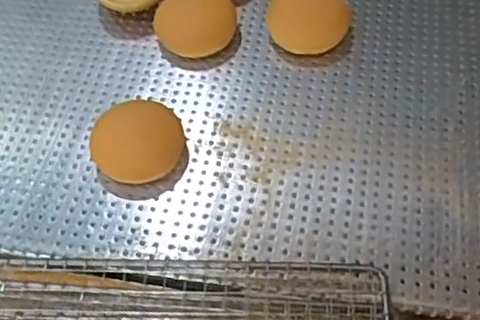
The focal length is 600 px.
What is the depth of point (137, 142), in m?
0.651
